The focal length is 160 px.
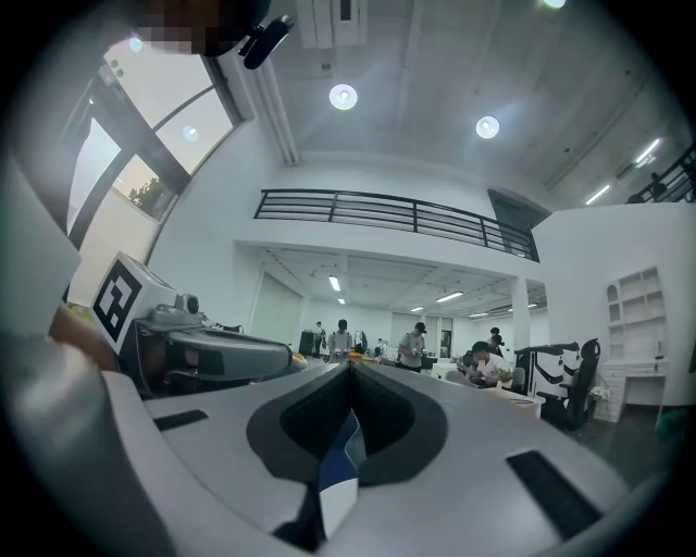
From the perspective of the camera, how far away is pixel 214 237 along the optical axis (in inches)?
92.03

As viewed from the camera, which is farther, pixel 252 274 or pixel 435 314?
pixel 435 314

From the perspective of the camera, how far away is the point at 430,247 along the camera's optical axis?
8.857ft

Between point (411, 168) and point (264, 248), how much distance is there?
430.8 cm

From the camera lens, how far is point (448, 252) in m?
2.677

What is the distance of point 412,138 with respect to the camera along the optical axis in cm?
310.1

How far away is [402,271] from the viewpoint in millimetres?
3906

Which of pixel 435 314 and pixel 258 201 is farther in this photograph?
pixel 435 314

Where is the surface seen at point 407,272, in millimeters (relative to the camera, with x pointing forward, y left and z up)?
(3908, -1375, 150)

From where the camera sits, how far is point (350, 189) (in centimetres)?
346.5

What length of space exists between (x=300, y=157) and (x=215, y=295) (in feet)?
13.108

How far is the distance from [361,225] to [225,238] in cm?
254.6

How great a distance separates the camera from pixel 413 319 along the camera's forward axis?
727.3cm

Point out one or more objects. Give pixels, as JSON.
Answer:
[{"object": "blue-and-white tea bag", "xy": [339, 462]}]

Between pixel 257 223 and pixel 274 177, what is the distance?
171.6cm

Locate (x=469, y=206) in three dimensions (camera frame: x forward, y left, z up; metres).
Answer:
(3.433, -2.982, 1.834)

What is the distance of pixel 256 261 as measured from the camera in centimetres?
362.7

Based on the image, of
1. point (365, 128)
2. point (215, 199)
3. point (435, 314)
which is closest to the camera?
point (215, 199)
